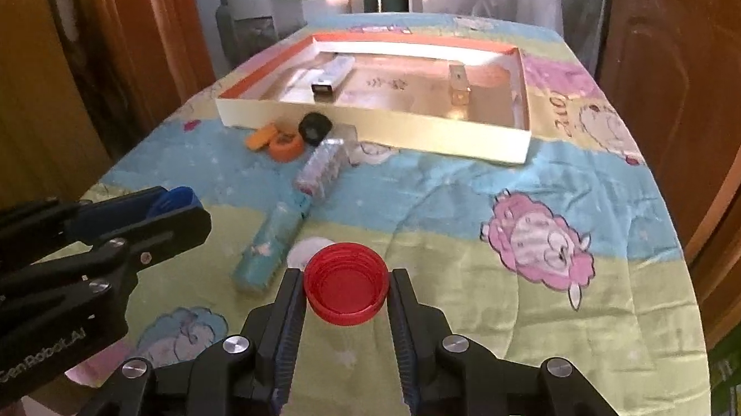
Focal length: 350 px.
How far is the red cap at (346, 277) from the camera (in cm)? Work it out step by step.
True span ≈ 3.0 cm
Edge pixels: (346, 243), (346, 326)
Apparent span = 326 - 243 = 83 px
Distance from the camera = focal length × true span / apparent span = 350 × 3.0 / 83 = 12.7 cm
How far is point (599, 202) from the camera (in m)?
0.21
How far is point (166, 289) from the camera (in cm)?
19.4
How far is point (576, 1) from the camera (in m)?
1.26
